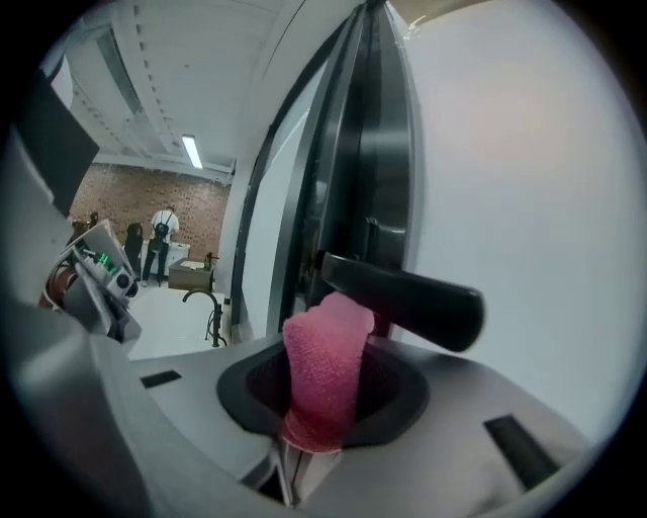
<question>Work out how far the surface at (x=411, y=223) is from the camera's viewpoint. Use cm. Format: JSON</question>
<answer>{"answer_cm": 12.4}</answer>
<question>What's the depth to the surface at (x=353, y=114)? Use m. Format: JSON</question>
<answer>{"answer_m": 0.177}</answer>
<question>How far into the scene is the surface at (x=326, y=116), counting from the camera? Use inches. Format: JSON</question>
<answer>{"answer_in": 8.0}</answer>
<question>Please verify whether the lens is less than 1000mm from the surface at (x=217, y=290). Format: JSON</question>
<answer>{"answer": false}</answer>
